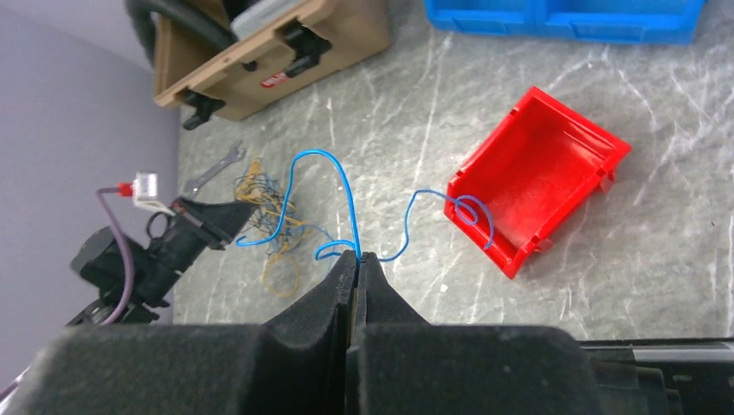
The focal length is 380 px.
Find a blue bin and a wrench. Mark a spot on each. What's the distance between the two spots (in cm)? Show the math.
Blue bin: pixel (635, 22), depth ≈ 38.2 cm
Wrench: pixel (235, 155), depth ≈ 81.4 cm
Difference in the image plane ≈ 57.5 cm
Depth difference = 81.4 - 38.2 = 43.2 cm
Total distance = sqrt(difference in the image plane^2 + depth difference^2) = sqrt(57.5^2 + 43.2^2) = 71.9 cm
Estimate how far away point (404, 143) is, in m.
0.583
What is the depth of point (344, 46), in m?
0.599
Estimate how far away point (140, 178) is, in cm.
52.0
